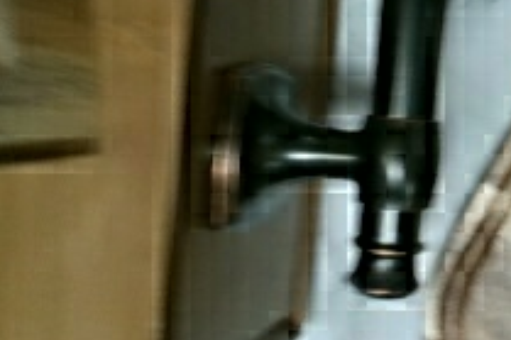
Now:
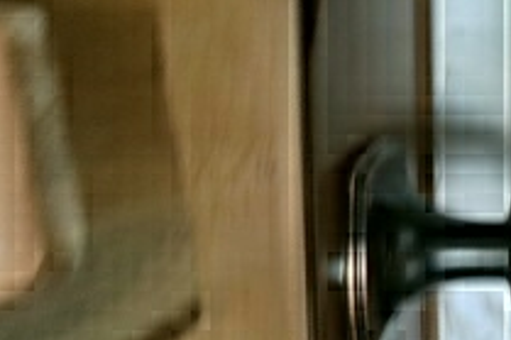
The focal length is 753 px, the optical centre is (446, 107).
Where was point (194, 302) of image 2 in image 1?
[95, 135]
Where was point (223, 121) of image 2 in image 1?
[131, 6]
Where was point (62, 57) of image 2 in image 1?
out of view
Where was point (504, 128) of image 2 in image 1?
hidden
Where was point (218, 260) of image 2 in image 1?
[115, 110]
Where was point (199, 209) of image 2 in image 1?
[105, 70]
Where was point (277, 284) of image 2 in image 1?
[156, 132]
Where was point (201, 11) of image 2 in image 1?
out of view
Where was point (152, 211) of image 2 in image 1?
[68, 60]
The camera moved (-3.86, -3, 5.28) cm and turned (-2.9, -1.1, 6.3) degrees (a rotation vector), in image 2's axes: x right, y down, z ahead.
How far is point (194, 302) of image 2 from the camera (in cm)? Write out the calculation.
Same point in image 1: (95, 135)
Lens distortion: small
Without the rotation = (95, 135) rotated by (2.9, 1.1, -6.3) degrees = (116, 134)
Parallax in y = 134 - 302 = -168 px
Pixels from centre = 134 - 107 = 27 px
Depth = (focal length × move down - pixels from centre × move ahead) / parallax = (753 × (-3) - 27 × 5.28) / (-168) = (-2259 - 142.56) / (-168) = -2401.56 / (-168) = 14.3 cm
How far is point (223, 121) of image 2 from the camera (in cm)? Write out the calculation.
Same point in image 1: (131, 6)
Lens distortion: small
Without the rotation = (131, 6) rotated by (2.9, 1.1, -6.3) degrees = (134, 2)
Parallax in y = 2 - 121 = -119 px
Pixels from centre = 2 - 107 = -105 px
Depth = (focal length × move down - pixels from centre × move ahead) / parallax = (753 × (-3) - (-105) × 5.28) / (-119) = (-2259 - (-554.4)) / (-119) = -1704.6 / (-119) = 14.3 cm
